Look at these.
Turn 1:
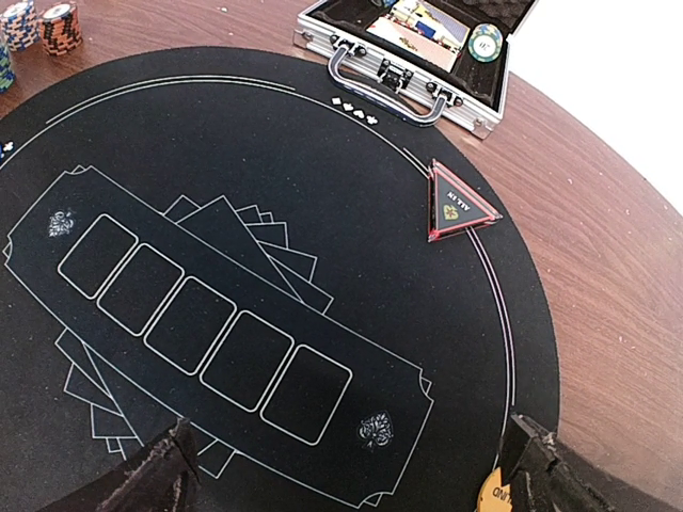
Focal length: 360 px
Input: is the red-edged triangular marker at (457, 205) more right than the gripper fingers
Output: Yes.
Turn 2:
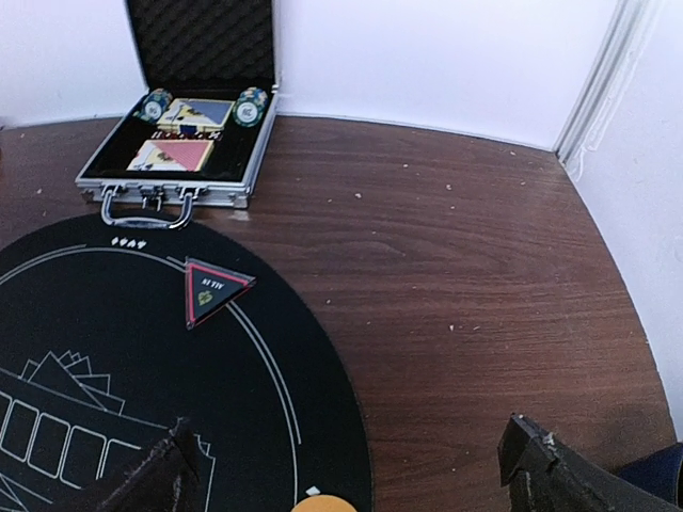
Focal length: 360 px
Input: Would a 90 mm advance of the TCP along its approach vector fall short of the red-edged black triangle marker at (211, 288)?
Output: Yes.
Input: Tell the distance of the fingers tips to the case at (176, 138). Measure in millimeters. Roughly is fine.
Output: Approx. 415 mm.
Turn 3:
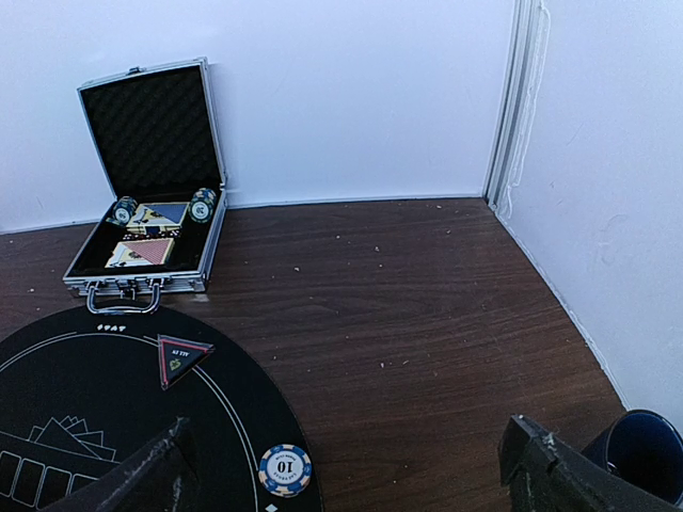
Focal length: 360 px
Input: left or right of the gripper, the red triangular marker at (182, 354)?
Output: Left.
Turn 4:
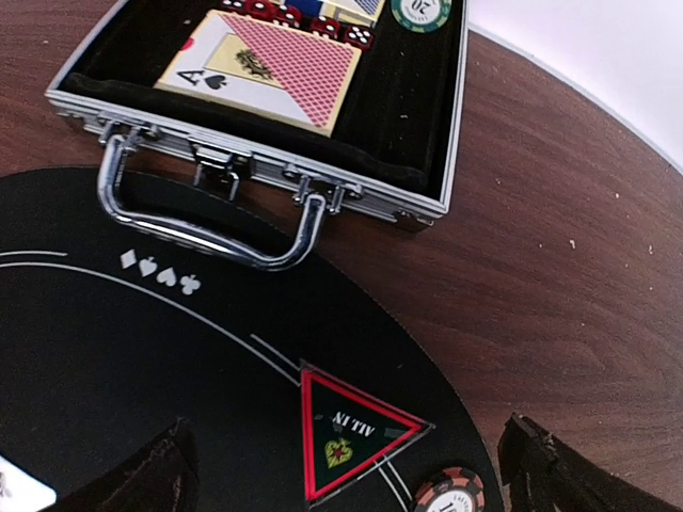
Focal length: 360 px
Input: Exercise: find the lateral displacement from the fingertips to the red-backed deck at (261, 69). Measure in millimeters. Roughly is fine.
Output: Left: 44 mm.
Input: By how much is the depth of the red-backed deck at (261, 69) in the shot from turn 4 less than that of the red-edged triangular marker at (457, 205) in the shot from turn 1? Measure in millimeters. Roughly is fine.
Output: 94 mm.
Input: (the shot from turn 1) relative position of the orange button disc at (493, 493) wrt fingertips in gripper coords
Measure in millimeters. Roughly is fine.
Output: Right: 85 mm / down: 112 mm / forward: 36 mm.
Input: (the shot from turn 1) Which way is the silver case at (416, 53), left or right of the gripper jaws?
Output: Right.
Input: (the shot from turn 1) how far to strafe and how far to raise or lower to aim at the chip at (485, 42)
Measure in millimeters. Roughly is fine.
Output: Right: 163 mm / up: 172 mm.
